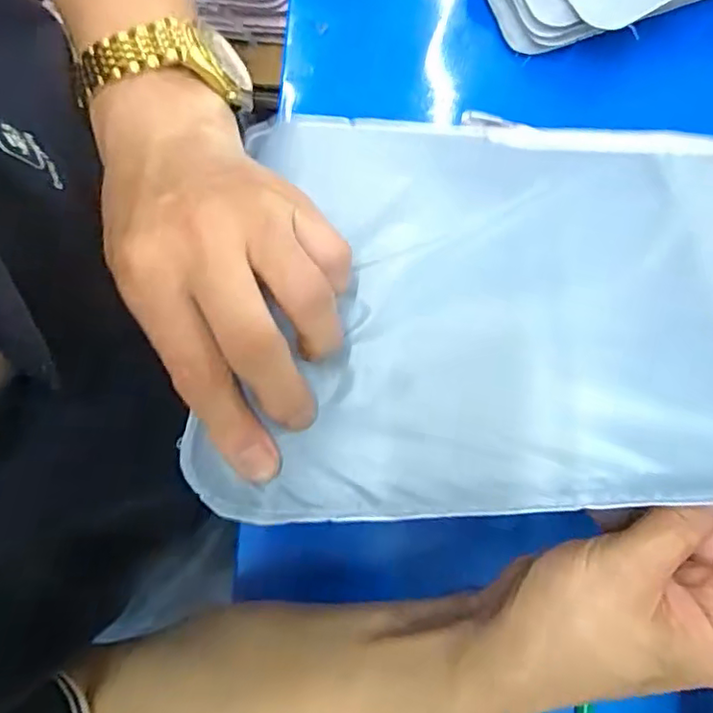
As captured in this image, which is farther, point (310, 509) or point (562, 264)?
point (562, 264)

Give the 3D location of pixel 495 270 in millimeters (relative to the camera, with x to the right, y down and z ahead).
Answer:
(66, -41, 255)

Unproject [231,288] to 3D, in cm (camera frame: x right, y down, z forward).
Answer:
(-4.2, -2.4, 19.7)

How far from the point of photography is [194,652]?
29.9 centimetres

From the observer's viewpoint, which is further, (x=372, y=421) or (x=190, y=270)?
(x=372, y=421)

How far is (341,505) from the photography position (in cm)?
22.1

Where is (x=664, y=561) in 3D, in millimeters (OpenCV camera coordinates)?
(117, 77, 203)

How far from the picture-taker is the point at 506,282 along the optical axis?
0.827 feet

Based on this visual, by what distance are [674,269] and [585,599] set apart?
0.497 ft

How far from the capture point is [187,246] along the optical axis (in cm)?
19.9

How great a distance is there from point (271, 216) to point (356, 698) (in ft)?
0.669

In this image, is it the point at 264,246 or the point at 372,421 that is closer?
the point at 264,246

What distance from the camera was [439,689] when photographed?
233 mm

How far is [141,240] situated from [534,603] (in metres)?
0.196

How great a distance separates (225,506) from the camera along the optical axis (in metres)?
0.224

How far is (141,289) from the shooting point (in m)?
0.202

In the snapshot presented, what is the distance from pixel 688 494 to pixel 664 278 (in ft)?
0.328

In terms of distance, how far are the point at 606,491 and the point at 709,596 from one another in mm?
57

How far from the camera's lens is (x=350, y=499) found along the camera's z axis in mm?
221

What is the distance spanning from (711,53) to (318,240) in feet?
1.573

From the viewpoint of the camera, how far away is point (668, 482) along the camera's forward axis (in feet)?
0.654

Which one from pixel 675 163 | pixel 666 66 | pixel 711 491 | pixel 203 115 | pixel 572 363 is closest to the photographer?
pixel 711 491

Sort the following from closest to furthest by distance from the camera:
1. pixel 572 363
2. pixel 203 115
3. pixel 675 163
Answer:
pixel 572 363 < pixel 203 115 < pixel 675 163
